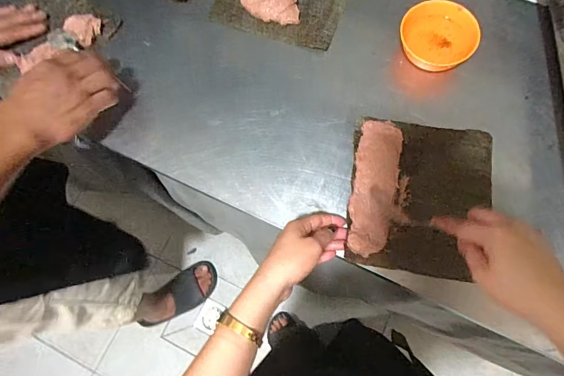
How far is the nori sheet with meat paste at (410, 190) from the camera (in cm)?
48.7
